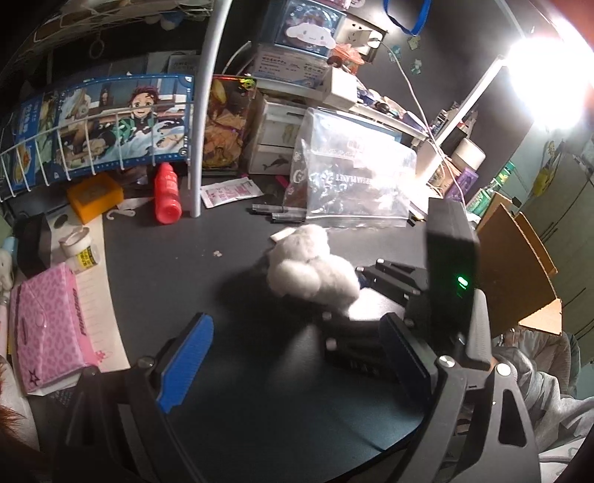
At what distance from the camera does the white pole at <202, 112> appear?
16.4 cm from the camera.

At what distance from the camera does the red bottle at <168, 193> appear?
23.0 cm from the camera.

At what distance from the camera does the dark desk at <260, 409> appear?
16.0 cm from the camera.

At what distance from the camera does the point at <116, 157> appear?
16.7 cm from the camera.

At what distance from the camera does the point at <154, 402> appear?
4.9 cm from the camera.

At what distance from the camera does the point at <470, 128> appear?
48.6 cm from the camera.

